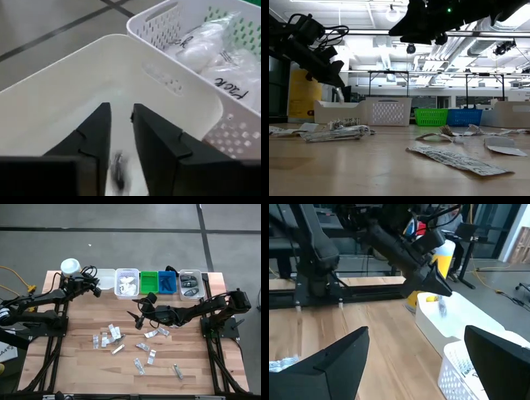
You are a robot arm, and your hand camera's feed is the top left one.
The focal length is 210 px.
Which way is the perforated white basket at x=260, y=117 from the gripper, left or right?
Right
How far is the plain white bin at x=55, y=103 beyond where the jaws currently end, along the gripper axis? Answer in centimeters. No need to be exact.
12 cm
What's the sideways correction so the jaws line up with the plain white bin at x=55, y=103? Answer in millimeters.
63 mm left
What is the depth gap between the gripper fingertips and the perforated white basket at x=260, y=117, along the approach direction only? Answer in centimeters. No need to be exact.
4 cm
